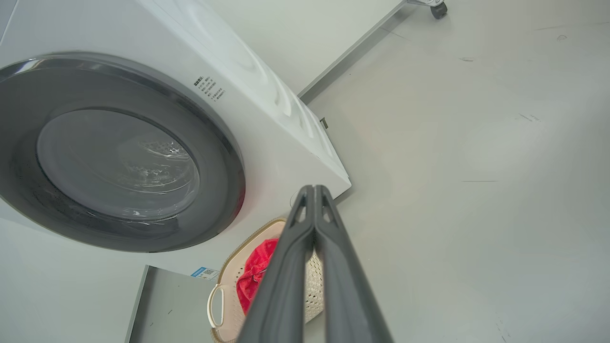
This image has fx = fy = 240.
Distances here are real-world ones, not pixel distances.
Pixel (63, 319) to pixel (542, 327), how far? A rough figure will do. Reply in plain English.
Looks like 1187 millimetres.
Camera-wise, pixel (484, 229) or pixel (299, 14), which is closer? Reply in plain English.
Pretty sure it's pixel (484, 229).
What depth would a depth sensor at the camera report for pixel (542, 327)? A rough figure will do. Reply in plain English.
293 millimetres from the camera.
Let me know the depth of pixel (531, 300). A rough figure will do. Reply in plain English.
The depth is 316 millimetres.
Depth of pixel (428, 239) from the viewer? A rough figure will do. Reply in plain English.
Maybe 465 millimetres.
Camera-to-pixel (466, 106) range? A rough figure will do. Reply in plain English.
570 millimetres from the camera.
